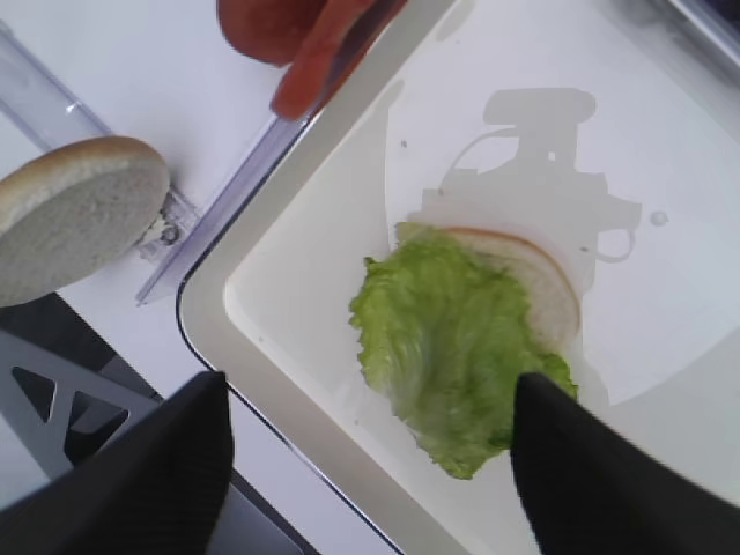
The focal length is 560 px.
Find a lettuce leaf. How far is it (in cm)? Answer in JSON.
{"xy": [448, 343], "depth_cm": 21.7}
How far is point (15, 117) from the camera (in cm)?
28.7
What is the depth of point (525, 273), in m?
0.226
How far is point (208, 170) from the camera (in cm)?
26.8
